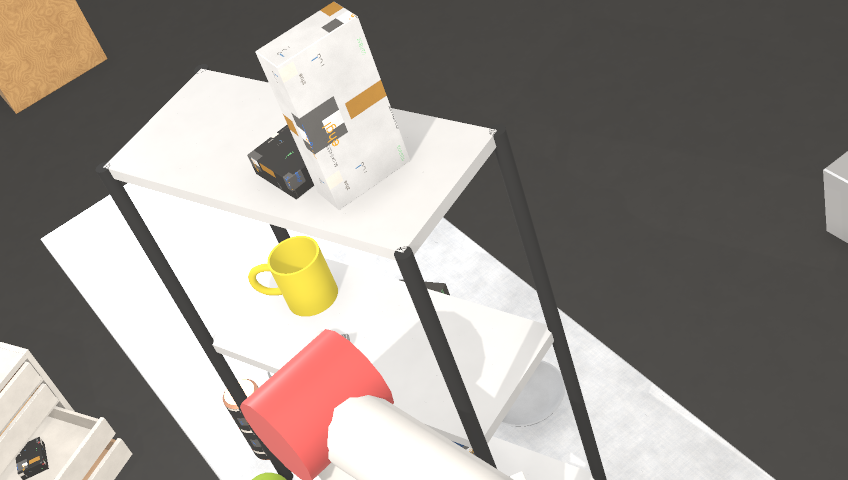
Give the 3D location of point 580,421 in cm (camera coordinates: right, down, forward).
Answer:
(19.6, 22.7, 155.1)

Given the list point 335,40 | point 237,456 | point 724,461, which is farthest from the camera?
point 237,456

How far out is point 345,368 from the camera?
1211 millimetres

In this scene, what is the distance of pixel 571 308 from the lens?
3138mm

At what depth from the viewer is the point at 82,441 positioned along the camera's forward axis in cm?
291.8

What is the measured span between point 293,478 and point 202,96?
624 millimetres

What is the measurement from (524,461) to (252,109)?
0.639 meters

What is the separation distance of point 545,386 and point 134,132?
2750 millimetres

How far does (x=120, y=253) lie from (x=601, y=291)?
134.4 centimetres

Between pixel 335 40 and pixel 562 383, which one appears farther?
pixel 562 383

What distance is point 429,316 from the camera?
1195 millimetres

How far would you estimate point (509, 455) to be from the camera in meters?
1.706

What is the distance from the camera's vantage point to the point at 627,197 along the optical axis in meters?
3.365

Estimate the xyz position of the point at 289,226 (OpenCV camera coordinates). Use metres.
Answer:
(-0.133, -0.013, 1.231)

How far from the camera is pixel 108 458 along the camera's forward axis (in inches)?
117.22

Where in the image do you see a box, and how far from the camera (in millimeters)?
(334, 104), 1148 millimeters

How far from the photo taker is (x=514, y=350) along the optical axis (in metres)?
1.432

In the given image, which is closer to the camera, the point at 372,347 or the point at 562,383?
the point at 372,347
